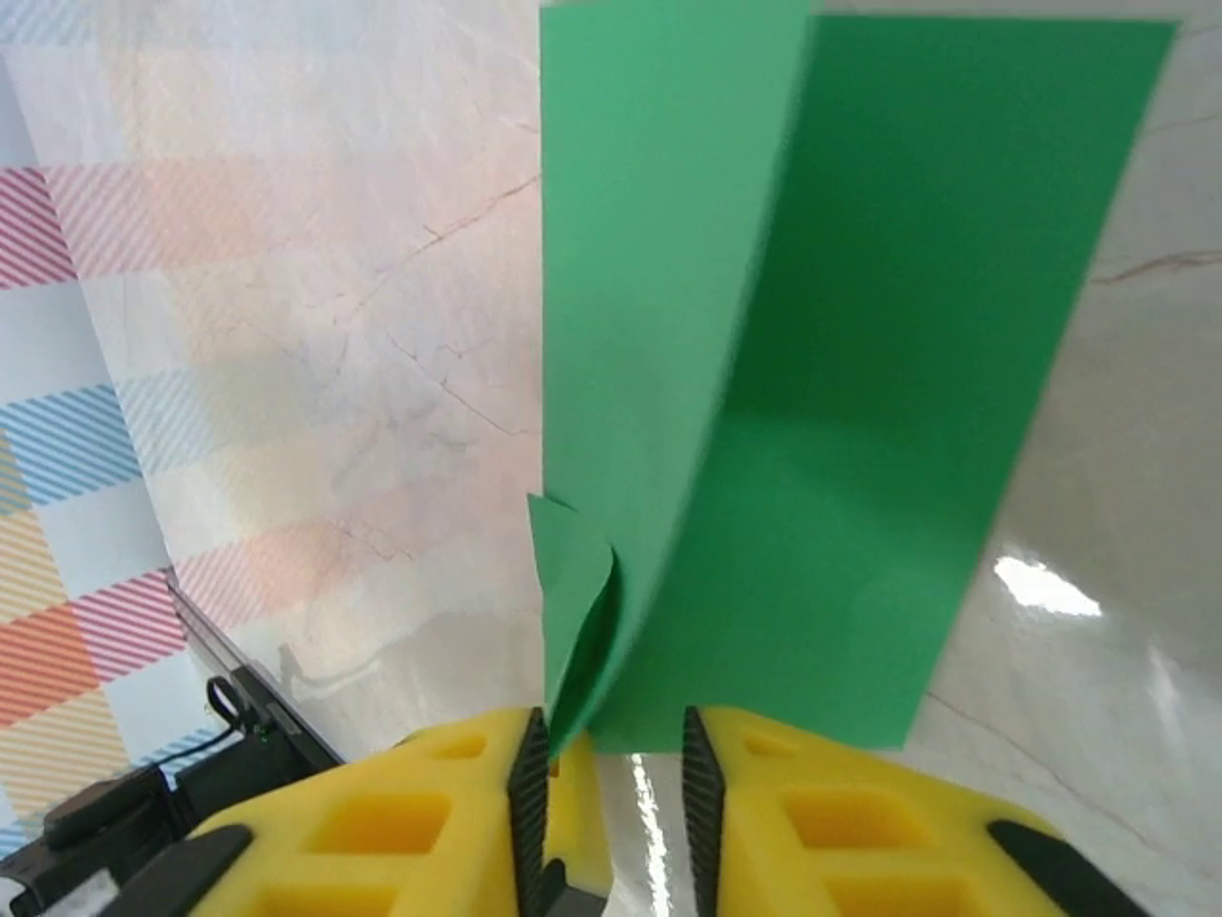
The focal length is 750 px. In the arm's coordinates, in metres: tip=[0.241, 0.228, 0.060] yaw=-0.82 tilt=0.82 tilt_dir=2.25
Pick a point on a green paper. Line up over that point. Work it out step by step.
Green paper: pixel (799, 352)
Going straight down, the gripper lands at: (821, 597)
Offset right in the image ≈ -0.008 m
Offset up in the image ≈ 0.040 m
Image right, in the arm's axes = (cos(yaw), sin(yaw)) = (cos(-0.82), sin(-0.82)) = (0.682, -0.731)
Image up, in the arm's axes = (-sin(yaw), cos(yaw)) = (0.731, 0.682)
Move = offset right × image right + offset up × image up = -0.008 × (0.682, -0.731) + 0.040 × (0.731, 0.682) = (0.024, 0.033) m
Target = tip + move = (0.241, 0.228) + (0.024, 0.033) = (0.265, 0.261) m
Distance to move = √(0.024² + 0.033²) = 0.041 m
Lined up to begin with (within 0.02 m)? 0.041 ≥ 0.02, so no
